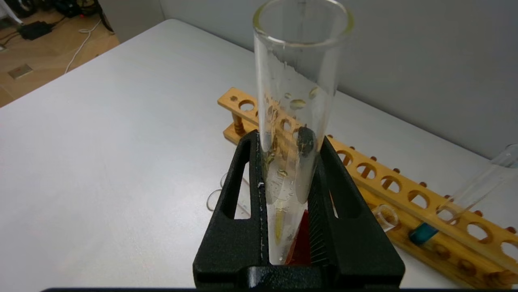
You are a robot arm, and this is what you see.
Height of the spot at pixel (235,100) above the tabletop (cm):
8.3
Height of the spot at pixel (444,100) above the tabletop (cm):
6.7
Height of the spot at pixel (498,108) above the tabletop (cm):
8.7
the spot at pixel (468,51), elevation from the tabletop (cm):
14.6
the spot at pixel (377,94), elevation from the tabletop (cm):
2.7
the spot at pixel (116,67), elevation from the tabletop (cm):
0.0
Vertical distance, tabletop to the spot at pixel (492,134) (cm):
4.5
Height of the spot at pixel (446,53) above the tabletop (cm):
13.4
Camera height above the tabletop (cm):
34.0
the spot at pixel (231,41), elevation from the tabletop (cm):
0.0
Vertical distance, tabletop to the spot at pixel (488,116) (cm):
7.0
